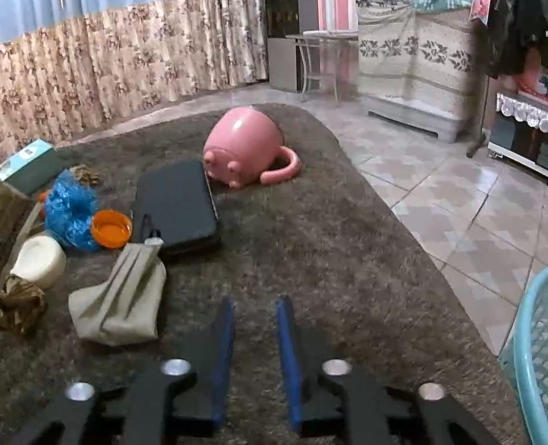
[request] Which one is farther, camera-wise: pixel (241,122) or pixel (151,394)? Reply in plain English.
[reply] Checking pixel (241,122) against pixel (151,394), the farther from the camera turns out to be pixel (241,122).
[request] Camera distance of pixel (452,200)? (in feet) Reply in plain English.
[reply] Measured from the camera, pixel (452,200) is 4.0 ft away.
[request] Estimate the camera's range to pixel (401,101). (in feet) Reply in plain English.
[reply] The camera sees pixel (401,101) at a depth of 5.9 ft.
[request] Checking: how far is pixel (401,101) from pixel (151,394)? (in feet) Reply in plain English.
[reply] A straight line from pixel (401,101) to pixel (151,394) would be 6.8 ft long.
[request] How far away from the viewer does pixel (483,52) sit? (in feet) Reply in plain English.
[reply] The camera sees pixel (483,52) at a depth of 4.3 ft.
[request] Along the viewing direction, how far away is pixel (413,66)? (in feet) Reply in plain English.
[reply] In camera coordinates, pixel (413,66) has a depth of 5.3 ft.
